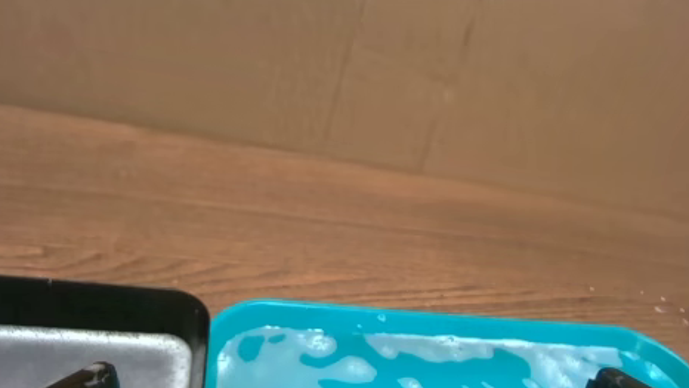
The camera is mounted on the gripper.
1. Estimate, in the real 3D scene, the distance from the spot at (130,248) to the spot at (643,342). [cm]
My estimate is 45.0 centimeters.
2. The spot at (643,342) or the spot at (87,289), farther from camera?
Farther: the spot at (643,342)
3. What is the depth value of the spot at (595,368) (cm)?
It's roughly 38.8 centimeters from the lens.
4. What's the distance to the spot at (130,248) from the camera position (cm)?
Maybe 37.9 centimeters.
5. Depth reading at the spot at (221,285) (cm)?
It's roughly 36.8 centimeters from the lens.
